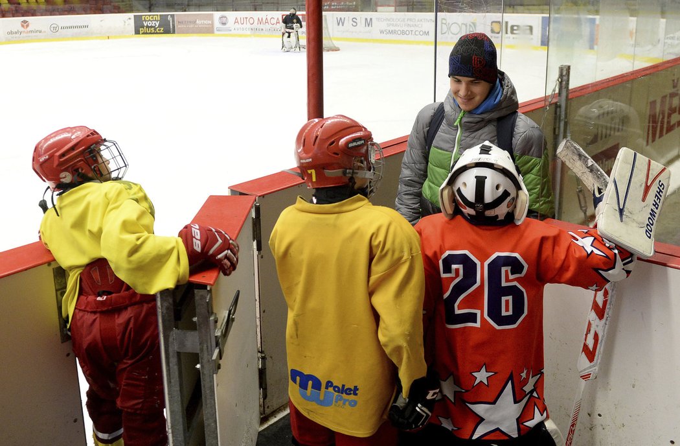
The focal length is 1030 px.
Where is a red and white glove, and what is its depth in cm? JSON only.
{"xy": [210, 247], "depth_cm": 318.7}
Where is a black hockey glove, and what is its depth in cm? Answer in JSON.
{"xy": [415, 404], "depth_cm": 312.2}
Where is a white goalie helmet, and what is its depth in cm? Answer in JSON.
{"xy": [485, 187], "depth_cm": 303.3}
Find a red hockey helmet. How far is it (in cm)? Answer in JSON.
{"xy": [78, 157], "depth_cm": 347.9}
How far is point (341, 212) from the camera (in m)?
3.117
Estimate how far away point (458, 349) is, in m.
3.222
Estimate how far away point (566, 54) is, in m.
4.558
